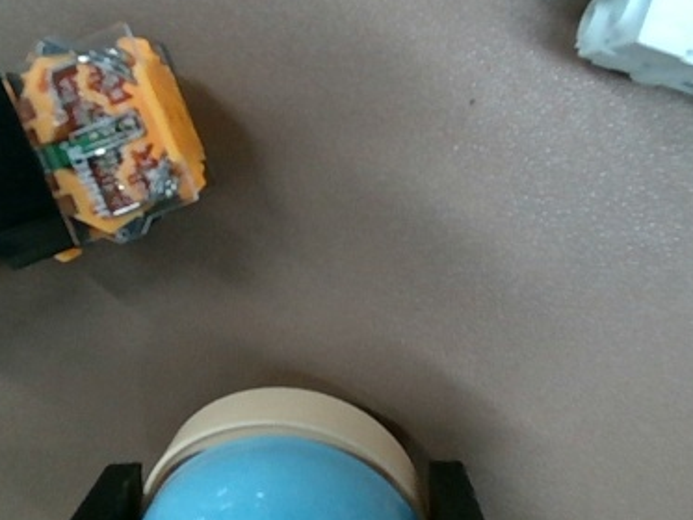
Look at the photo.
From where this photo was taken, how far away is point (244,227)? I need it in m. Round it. 0.15
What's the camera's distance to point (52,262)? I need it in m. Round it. 0.15
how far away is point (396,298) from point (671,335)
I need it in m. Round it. 0.06
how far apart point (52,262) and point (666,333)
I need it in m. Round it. 0.13
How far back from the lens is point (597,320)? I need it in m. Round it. 0.15
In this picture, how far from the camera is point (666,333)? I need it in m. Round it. 0.15
